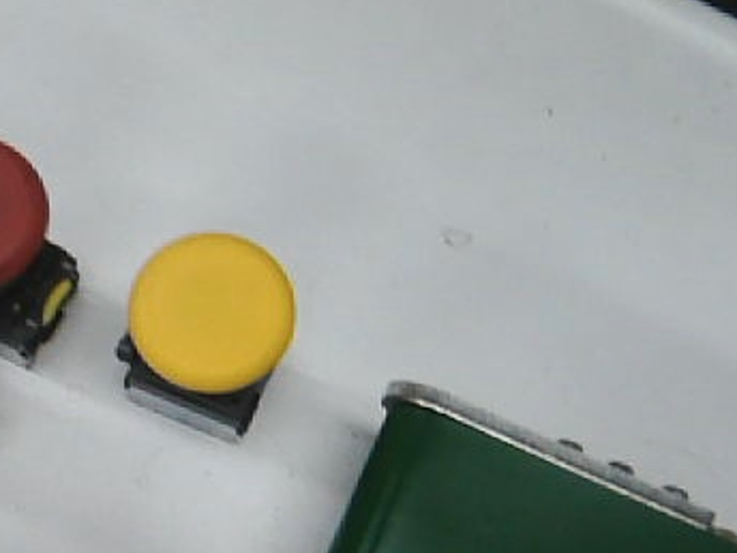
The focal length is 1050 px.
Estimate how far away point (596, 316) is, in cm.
33.3
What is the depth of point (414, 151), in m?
0.337
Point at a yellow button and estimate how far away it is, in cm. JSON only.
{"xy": [211, 303], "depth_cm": 24.3}
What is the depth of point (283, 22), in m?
0.340
